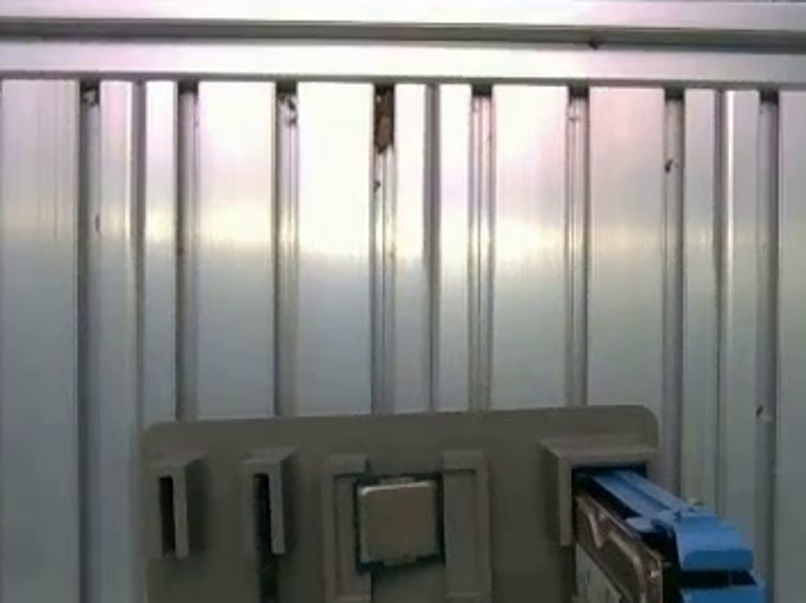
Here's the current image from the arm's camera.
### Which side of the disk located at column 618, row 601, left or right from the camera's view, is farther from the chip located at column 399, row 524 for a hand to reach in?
right

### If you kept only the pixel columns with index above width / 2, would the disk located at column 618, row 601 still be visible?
yes

